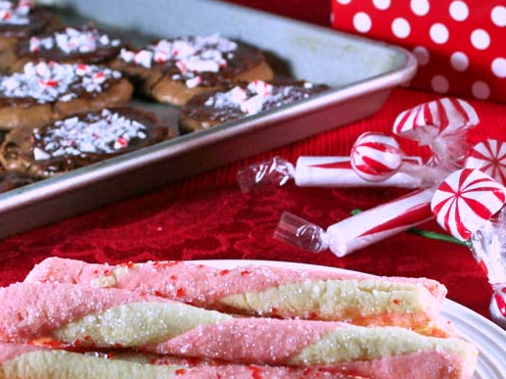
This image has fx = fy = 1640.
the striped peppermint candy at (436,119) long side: 0.034 meters
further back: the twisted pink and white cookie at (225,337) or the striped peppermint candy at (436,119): the striped peppermint candy
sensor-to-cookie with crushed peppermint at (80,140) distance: 0.746 meters
